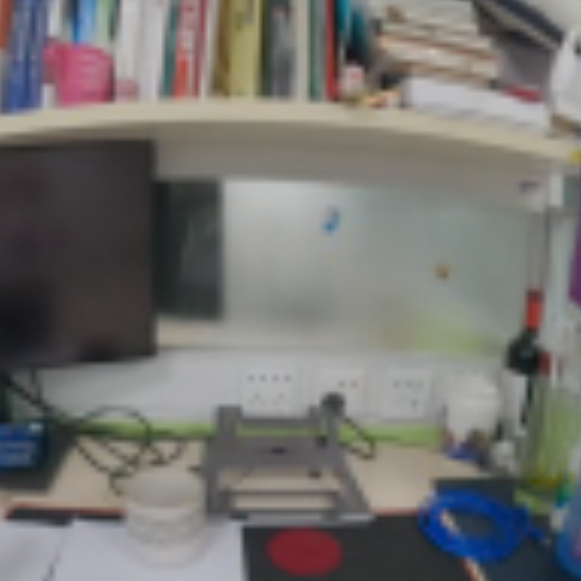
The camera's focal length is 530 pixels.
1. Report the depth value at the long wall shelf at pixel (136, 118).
52.7 cm
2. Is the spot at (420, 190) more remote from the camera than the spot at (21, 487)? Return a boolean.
True
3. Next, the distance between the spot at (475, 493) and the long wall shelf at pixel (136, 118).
65.1 cm
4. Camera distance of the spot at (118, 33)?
56.7 cm
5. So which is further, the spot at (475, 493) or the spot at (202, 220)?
The spot at (202, 220)
